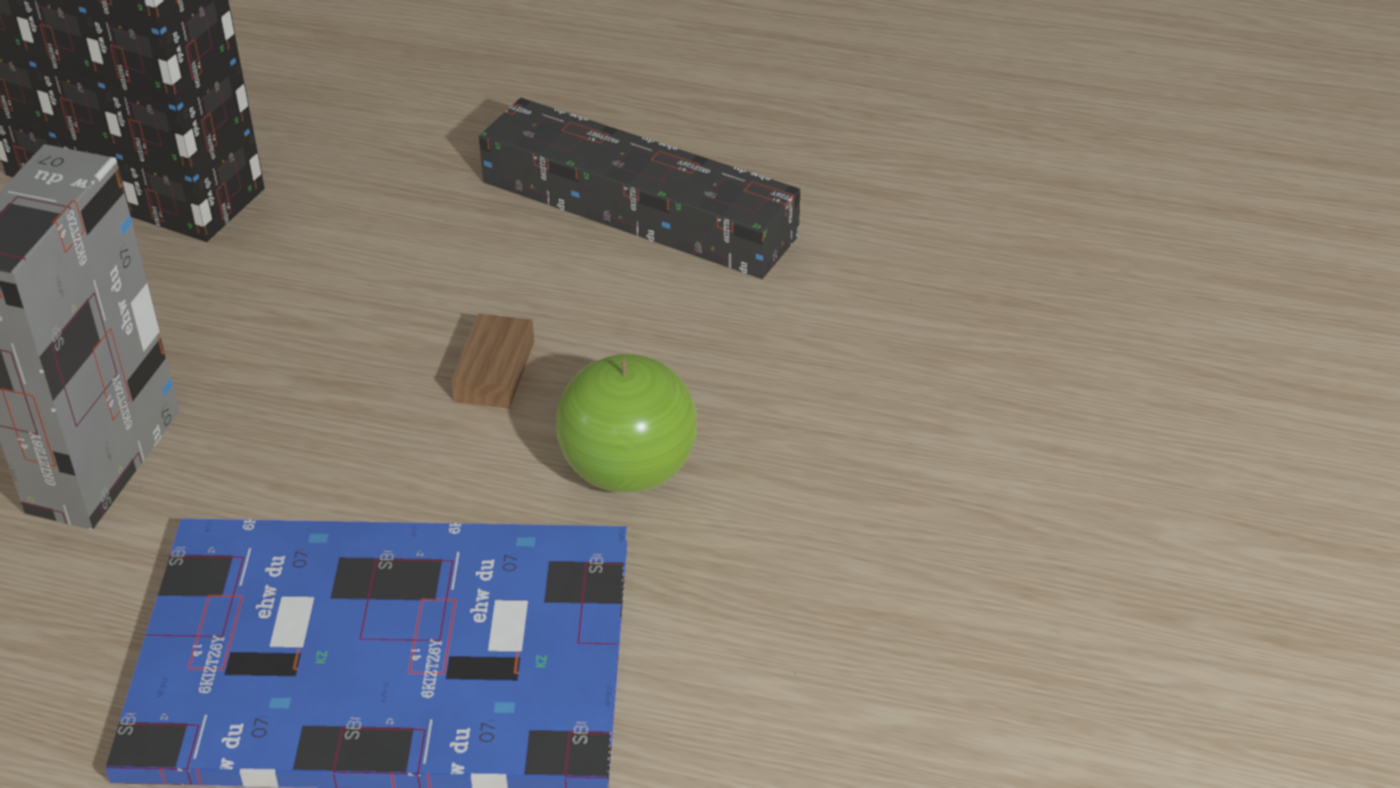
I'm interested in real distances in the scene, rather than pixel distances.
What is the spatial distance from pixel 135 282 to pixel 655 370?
0.269 meters

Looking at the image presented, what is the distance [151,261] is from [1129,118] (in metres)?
0.621

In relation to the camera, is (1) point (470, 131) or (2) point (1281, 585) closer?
(2) point (1281, 585)

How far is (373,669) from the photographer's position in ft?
3.118

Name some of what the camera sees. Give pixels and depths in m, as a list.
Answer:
- box (76, 339): 0.981 m

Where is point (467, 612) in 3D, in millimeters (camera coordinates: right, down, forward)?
(-113, 106, 976)

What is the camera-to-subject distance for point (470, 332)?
1.120 m

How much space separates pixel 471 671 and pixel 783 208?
14.22 inches

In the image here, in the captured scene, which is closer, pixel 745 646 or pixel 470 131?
pixel 745 646

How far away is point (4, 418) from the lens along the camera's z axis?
3.257 feet

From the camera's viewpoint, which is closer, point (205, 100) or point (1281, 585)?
point (1281, 585)

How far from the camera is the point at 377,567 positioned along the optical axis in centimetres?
99.8

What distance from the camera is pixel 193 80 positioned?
114.7 cm

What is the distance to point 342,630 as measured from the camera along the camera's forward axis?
96.8 centimetres

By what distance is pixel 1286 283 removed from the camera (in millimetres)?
1173

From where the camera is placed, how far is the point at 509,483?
1.057 meters

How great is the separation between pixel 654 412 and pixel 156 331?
27.1 cm

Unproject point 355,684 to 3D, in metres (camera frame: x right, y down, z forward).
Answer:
(-0.162, 0.137, 0.944)
